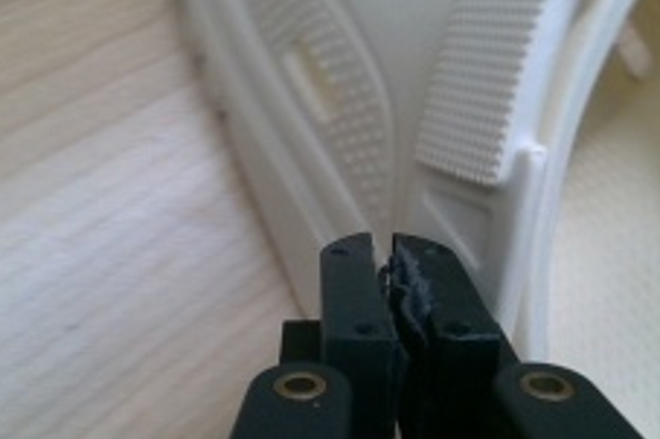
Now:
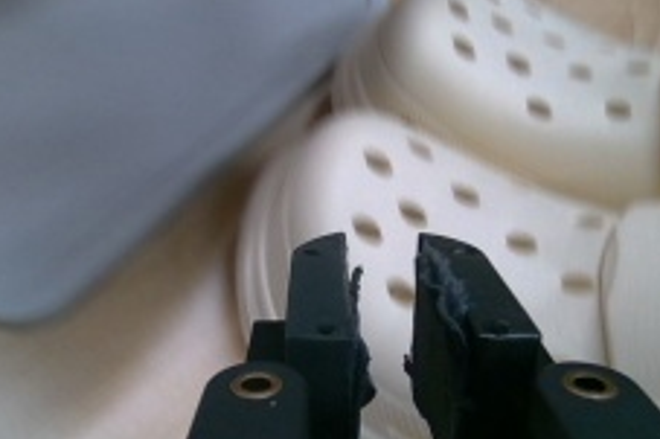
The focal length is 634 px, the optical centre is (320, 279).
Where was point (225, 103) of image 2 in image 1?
out of view
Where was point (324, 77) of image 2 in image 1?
out of view
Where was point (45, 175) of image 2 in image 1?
out of view
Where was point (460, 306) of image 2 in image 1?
on the gripper
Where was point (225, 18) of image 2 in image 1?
out of view
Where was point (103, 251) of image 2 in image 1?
out of view
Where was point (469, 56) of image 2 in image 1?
out of view
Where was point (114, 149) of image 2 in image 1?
out of view
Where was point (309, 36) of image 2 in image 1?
out of view
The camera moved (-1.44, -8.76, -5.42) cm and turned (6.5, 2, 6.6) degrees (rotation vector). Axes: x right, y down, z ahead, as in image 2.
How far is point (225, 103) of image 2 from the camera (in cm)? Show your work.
In image 1: out of view, so can't triangulate
Depth ≈ 26.7 cm
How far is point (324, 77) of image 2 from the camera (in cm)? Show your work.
In image 1: out of view, so can't triangulate
Depth ≈ 29.3 cm
